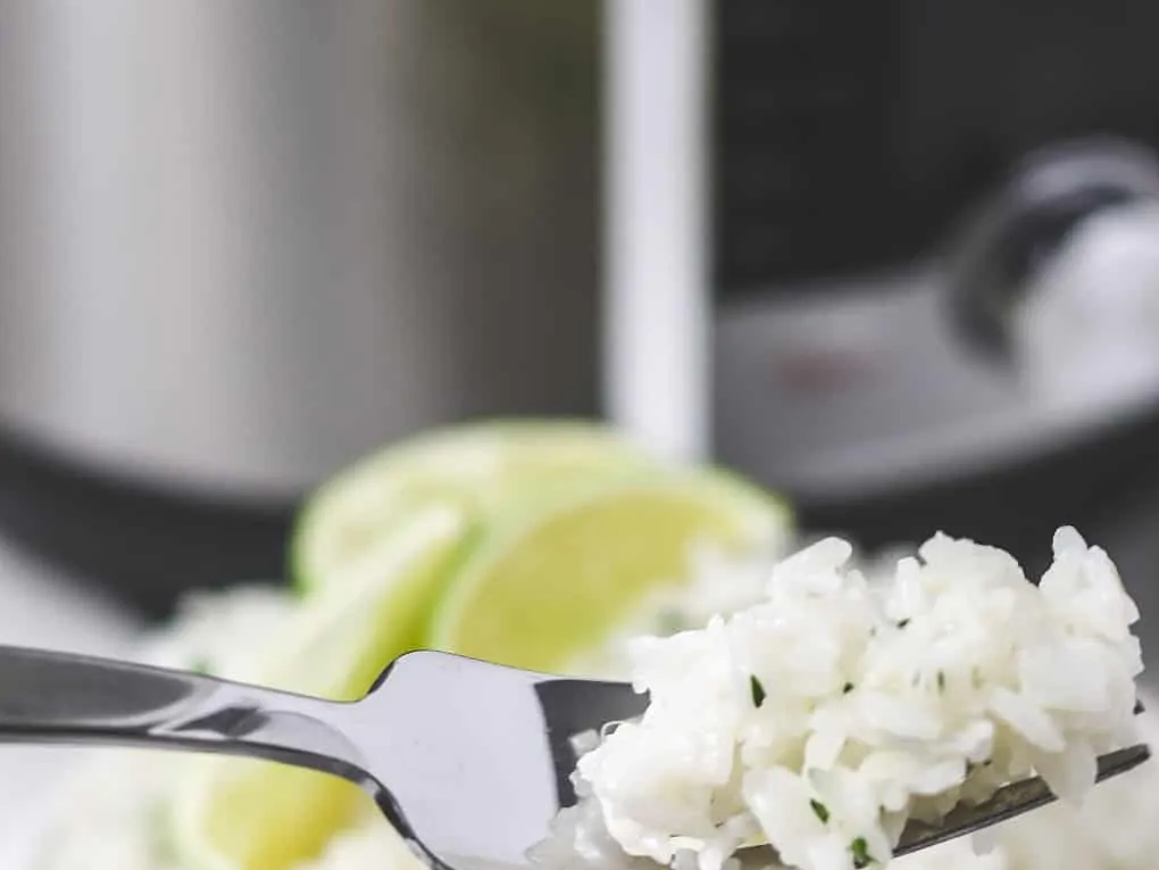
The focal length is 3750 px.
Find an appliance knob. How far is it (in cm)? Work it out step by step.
Position in the image: (1086, 275)
Edges: (1078, 145), (1094, 405)
Size in pixels = sqrt((1094 - 1078)^2 + (405 - 145)^2) = 260 px
True size ≈ 3.8 cm
Distance = focal length * true size / size in pixels = 3750 * 3.8 / 260 = 54.8 cm
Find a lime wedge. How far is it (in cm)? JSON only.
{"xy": [319, 663], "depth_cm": 43.3}
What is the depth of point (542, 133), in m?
0.51
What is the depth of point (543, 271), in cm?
51.7
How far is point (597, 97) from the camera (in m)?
0.51
